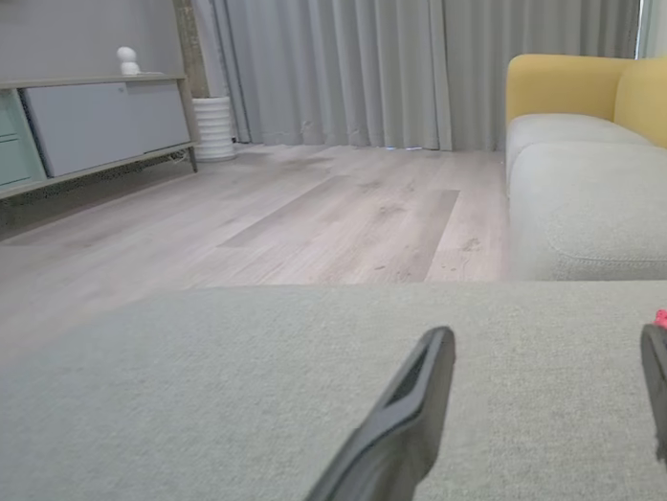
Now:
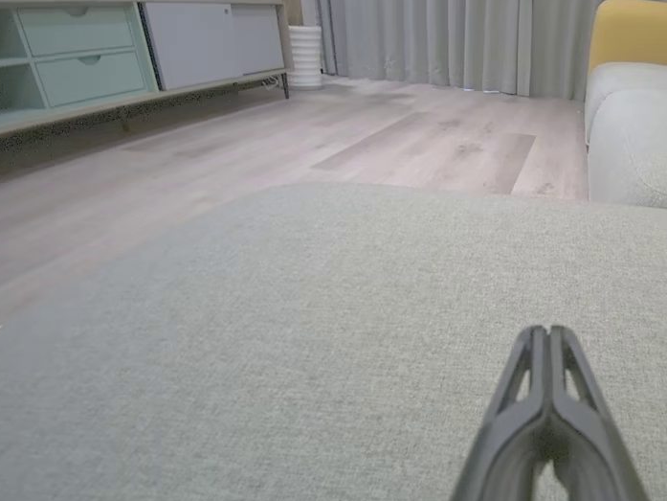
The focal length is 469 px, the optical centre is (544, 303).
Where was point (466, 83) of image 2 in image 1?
[387, 142]
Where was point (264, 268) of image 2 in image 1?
[73, 435]
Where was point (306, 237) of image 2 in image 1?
[138, 379]
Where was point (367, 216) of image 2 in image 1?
[219, 340]
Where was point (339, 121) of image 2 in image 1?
[251, 192]
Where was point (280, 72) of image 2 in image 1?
[186, 146]
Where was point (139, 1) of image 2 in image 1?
[19, 87]
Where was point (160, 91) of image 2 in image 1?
[48, 178]
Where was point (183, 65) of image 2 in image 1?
[72, 149]
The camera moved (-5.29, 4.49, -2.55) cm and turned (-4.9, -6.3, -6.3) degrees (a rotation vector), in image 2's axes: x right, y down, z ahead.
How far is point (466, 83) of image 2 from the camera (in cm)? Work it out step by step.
In image 1: (387, 142)
Lens distortion: small
Without the rotation = (387, 142) rotated by (4.9, 6.3, 6.3) degrees = (459, 87)
Shift in x = 459 - 466 = -7 px, too small to triangulate
Estimated depth ≈ 344.6 cm
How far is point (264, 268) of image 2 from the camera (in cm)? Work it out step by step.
In image 1: (73, 435)
Lens distortion: too large to triangulate
Estimated depth ≈ 29.9 cm
